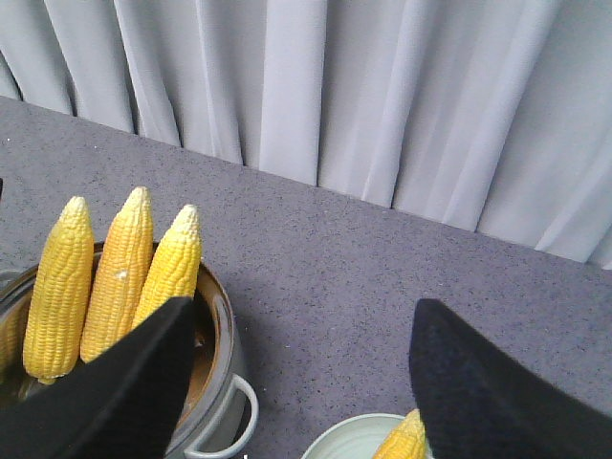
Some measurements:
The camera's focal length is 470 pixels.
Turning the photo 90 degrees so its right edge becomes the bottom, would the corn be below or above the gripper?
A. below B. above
B.
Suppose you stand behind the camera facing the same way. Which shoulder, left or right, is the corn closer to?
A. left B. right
A.
